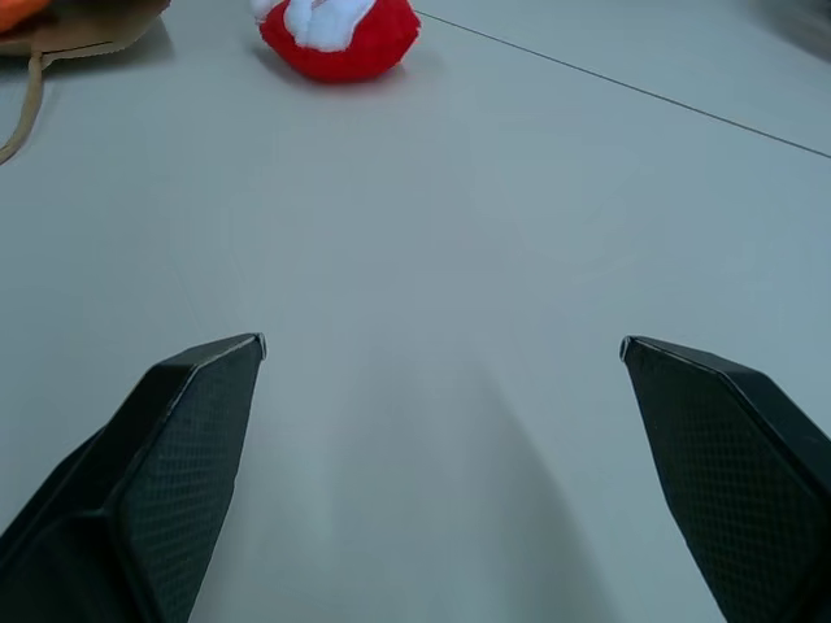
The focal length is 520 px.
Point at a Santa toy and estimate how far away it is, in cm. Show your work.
Location: (333, 39)
Edge pixels: (266, 41), (413, 41)
Size in the image = 413 - 266 = 147 px
Real size ~ 6.8 cm
Depth = focal length * real size / size in the image = 520 * 6.8 / 147 = 24.1 cm
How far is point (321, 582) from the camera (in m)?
0.107
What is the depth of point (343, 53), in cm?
22.9
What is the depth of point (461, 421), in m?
0.136
